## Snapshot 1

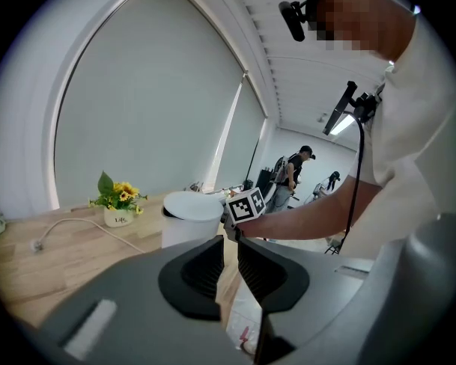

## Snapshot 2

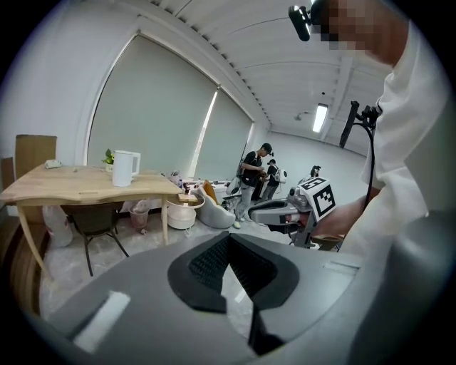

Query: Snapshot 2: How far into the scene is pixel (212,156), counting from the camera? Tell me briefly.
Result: Pixel (212,156) is at a depth of 2.47 metres.
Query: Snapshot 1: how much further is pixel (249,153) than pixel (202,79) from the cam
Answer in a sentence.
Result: The depth gap between pixel (202,79) and the farther pixel (249,153) is 1.94 metres.
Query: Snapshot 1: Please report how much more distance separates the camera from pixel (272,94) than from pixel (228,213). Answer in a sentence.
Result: The depth offset of pixel (272,94) relative to pixel (228,213) is 1.85 metres.
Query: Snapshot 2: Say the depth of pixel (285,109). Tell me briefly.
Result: The distance from the camera to pixel (285,109) is 2.46 metres.
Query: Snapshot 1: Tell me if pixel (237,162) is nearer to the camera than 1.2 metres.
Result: no
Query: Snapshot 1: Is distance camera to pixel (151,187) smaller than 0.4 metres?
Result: no
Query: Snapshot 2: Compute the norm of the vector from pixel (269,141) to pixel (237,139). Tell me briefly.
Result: The estimated distance from pixel (237,139) to pixel (269,141) is 1.54 metres.
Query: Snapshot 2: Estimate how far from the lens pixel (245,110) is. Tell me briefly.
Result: The camera is separated from pixel (245,110) by 2.63 metres.
